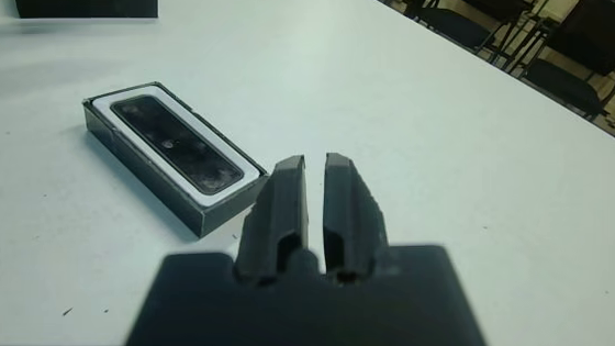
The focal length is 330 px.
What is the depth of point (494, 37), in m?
2.309
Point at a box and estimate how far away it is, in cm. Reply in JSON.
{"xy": [198, 173], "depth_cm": 17.6}
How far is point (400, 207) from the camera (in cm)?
23.7
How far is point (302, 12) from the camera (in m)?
0.468
